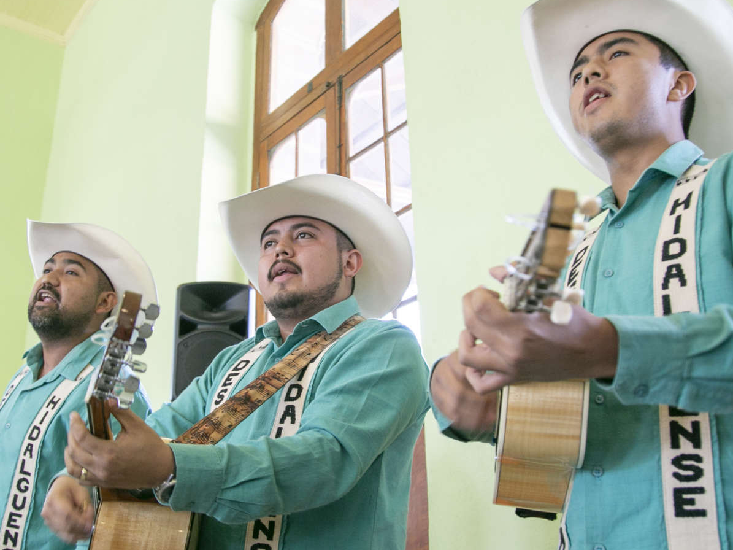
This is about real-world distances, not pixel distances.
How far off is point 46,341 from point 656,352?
2131 millimetres

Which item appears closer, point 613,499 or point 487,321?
point 487,321

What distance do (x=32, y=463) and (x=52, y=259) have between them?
842 mm

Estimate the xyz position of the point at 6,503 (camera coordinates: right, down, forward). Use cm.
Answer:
(-96, 61, 210)

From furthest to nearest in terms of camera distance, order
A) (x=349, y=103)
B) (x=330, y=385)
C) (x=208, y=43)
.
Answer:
(x=208, y=43) → (x=349, y=103) → (x=330, y=385)

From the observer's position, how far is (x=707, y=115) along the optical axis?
1.58 m

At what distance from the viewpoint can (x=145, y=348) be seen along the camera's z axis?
1.29 metres

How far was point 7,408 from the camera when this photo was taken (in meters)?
2.40

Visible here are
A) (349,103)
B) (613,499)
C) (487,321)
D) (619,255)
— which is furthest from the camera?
(349,103)

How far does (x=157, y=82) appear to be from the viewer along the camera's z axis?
5260mm

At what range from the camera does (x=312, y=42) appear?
445cm

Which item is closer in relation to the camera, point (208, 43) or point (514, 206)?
point (514, 206)

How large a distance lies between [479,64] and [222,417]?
158 centimetres

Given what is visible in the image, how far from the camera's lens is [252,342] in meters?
2.07

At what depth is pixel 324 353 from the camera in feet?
5.75

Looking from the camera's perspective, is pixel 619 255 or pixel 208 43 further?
pixel 208 43

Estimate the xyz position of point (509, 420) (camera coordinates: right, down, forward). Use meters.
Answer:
(0.21, 0.21, 1.18)

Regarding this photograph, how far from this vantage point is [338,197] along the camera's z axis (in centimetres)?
210

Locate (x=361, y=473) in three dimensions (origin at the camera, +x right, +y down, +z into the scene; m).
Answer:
(-0.01, 0.37, 1.47)

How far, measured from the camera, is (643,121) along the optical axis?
4.63ft

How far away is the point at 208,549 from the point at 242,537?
3.2 inches

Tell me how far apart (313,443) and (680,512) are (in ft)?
2.09

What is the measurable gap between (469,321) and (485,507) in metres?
1.42
